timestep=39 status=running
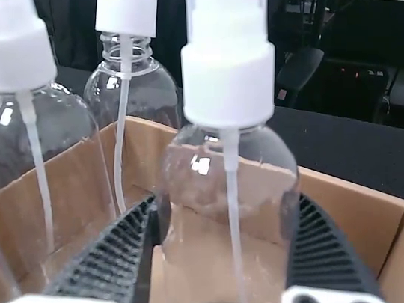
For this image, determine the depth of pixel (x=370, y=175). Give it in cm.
~26.5 centimeters.

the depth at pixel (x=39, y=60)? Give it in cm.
~10.4 centimeters.

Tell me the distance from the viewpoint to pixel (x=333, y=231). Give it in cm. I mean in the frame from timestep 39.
~10.0 centimeters.

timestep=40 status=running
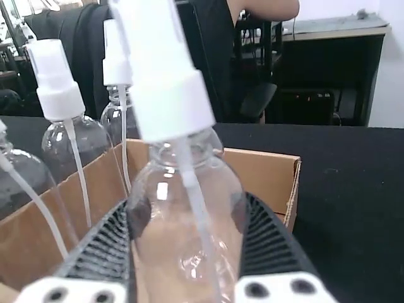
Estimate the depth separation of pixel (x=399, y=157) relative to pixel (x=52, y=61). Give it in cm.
~9.4 centimeters.

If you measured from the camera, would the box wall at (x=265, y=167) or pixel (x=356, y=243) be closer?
Pixel (x=356, y=243).

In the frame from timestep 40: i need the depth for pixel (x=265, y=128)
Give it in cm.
~32.4 centimeters.

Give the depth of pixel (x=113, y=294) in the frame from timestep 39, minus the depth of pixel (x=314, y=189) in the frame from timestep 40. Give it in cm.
-13.9 centimeters.

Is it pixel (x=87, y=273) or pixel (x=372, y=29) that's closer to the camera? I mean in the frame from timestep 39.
Pixel (x=87, y=273).

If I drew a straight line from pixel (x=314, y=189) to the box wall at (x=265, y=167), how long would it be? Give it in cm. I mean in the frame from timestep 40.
~4.7 centimeters.

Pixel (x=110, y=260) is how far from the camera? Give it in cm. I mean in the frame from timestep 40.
~8.8 centimeters.

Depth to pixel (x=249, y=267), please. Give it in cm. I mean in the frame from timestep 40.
~8.4 centimeters.

